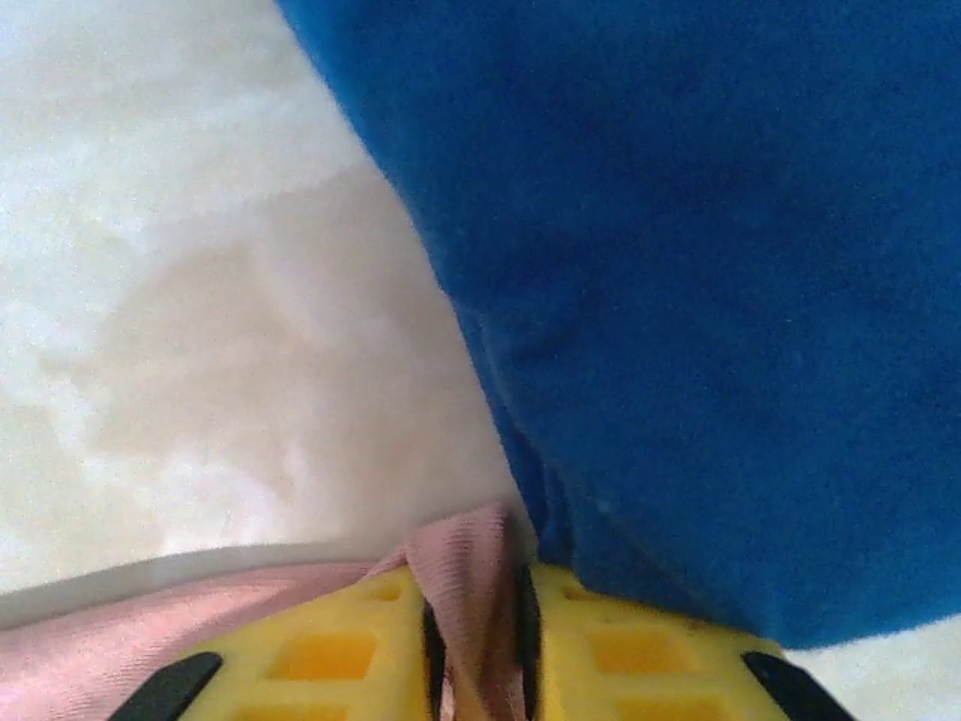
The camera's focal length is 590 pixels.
Looking at the image, is the pink fabric located at <71, 667> situated on the gripper's left or right?
A: left B: right
A
In the gripper's frame of reference, is the pink fabric located at <71, 667> up or down from the jaws' axis, and how much?
down by 1 cm
